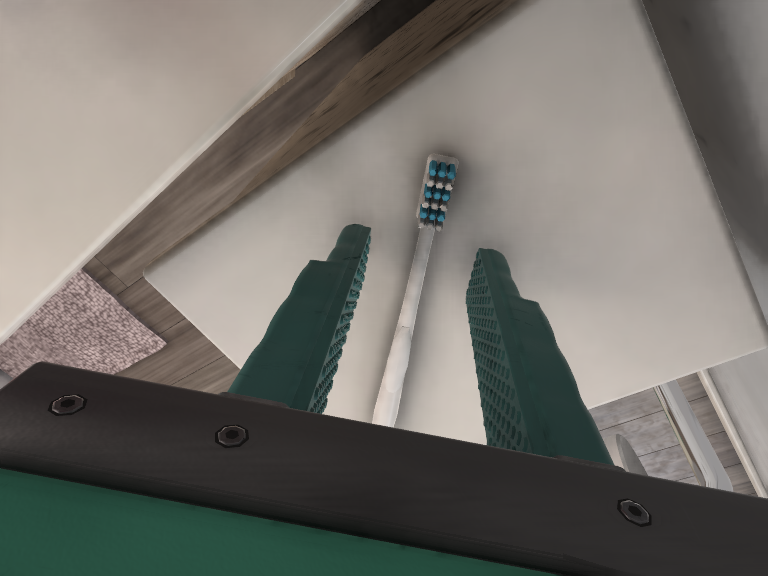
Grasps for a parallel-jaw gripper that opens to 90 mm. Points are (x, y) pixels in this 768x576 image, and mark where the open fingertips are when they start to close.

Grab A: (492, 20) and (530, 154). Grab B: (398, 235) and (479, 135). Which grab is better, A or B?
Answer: B

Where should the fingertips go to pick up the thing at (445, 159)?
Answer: [[394, 178], [478, 194]]

